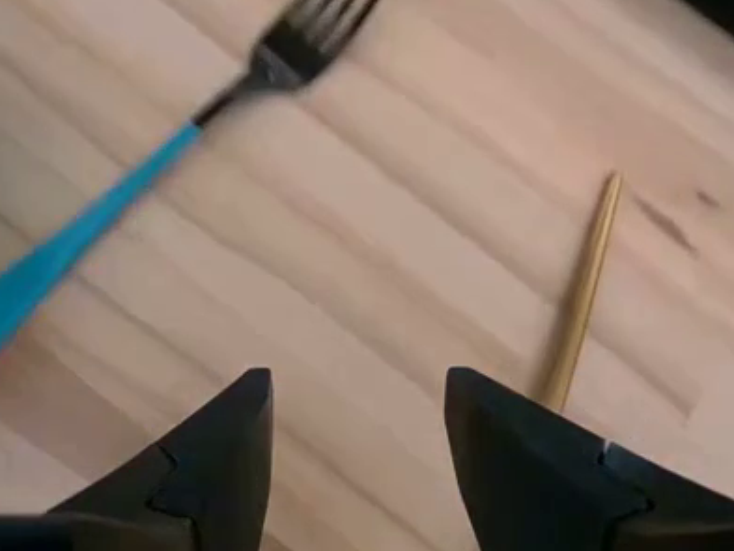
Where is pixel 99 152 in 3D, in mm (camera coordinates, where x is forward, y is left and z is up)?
(195, 90, 41)

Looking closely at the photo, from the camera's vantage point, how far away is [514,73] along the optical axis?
22.8 cm

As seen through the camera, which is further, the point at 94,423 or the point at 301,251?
the point at 301,251

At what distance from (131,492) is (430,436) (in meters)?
0.142

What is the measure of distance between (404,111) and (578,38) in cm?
7.6

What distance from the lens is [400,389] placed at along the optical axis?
0.635 feet

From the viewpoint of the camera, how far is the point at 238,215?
198 millimetres

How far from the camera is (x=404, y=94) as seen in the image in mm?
219

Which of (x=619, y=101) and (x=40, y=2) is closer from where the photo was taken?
(x=40, y=2)

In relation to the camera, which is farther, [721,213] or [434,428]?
[721,213]

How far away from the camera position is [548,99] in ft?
0.748

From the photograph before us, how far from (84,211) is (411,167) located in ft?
0.363

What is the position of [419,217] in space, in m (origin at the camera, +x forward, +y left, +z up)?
(0.209, -0.017, 0.020)

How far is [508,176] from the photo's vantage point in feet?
0.715

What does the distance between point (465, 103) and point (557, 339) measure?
89 mm

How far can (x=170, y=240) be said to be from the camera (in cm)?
19.2

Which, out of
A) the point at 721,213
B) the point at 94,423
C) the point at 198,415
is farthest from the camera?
the point at 721,213

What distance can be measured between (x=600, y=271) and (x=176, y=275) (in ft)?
0.470

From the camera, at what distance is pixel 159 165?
0.641 ft

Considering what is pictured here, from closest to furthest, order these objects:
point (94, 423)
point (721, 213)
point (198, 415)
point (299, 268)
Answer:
point (198, 415), point (94, 423), point (299, 268), point (721, 213)

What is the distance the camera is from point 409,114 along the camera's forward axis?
217 mm

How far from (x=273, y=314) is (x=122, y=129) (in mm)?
82

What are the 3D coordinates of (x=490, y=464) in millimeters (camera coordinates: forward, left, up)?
(90, -18, -28)
